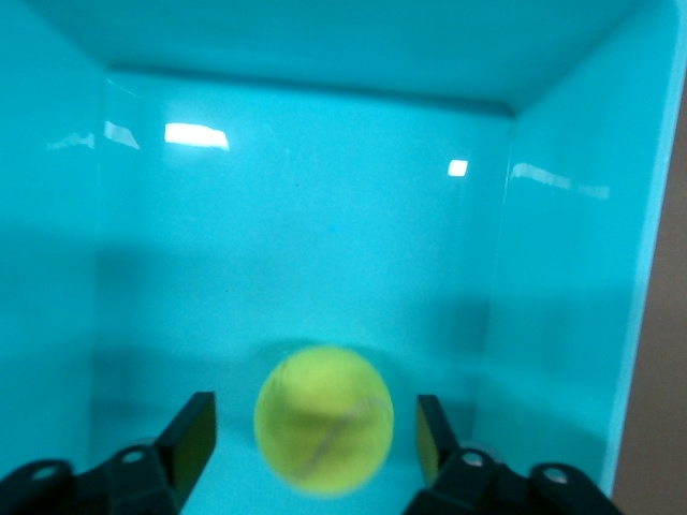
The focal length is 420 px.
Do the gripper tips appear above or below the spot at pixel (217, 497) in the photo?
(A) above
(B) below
A

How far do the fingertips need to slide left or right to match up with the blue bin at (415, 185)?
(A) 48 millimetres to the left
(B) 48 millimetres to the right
B

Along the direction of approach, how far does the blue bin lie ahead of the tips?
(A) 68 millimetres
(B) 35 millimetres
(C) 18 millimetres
A

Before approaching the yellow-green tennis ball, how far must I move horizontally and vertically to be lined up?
0 millimetres to the right; 14 millimetres down

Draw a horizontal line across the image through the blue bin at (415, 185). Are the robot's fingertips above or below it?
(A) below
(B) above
A

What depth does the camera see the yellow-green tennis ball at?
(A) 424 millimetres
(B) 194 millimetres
B

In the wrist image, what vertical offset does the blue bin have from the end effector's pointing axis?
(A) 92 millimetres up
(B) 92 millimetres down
A

